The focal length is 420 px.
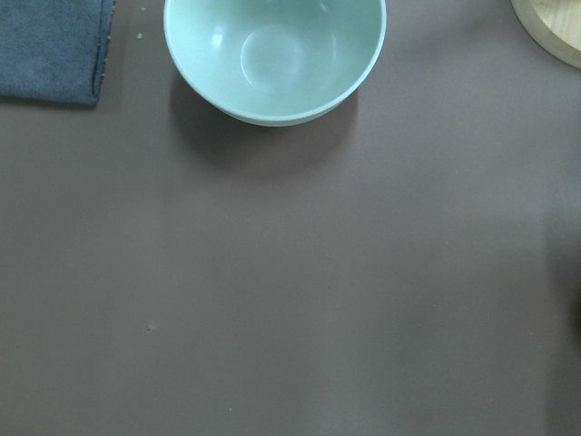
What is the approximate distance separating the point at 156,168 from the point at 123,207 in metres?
0.036

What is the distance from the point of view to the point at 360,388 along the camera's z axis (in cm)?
28.3

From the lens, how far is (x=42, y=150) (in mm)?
302

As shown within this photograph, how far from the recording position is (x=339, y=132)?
0.999ft

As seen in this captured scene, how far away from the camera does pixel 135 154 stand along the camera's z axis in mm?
302

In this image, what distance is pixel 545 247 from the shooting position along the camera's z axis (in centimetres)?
29.4

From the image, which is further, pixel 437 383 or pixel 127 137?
pixel 127 137

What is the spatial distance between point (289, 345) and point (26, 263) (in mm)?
191

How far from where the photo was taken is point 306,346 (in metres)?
0.286

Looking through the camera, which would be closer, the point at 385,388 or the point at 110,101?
the point at 385,388

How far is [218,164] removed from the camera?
30.1 centimetres

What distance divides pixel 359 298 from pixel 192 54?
0.197 metres

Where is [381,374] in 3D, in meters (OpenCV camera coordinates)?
(0.061, 0.107, 0.284)

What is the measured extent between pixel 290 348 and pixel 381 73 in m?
0.208

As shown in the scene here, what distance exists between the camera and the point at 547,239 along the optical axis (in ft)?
0.967

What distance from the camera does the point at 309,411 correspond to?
28.1cm

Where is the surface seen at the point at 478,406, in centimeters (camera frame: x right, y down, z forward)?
(12.6, 12.7, 28.1)

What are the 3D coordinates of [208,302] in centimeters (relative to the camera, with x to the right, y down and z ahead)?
(-5.7, 5.9, 28.9)

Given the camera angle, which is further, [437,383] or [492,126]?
[492,126]

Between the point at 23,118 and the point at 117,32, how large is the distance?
94 mm

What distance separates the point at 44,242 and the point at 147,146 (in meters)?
0.098
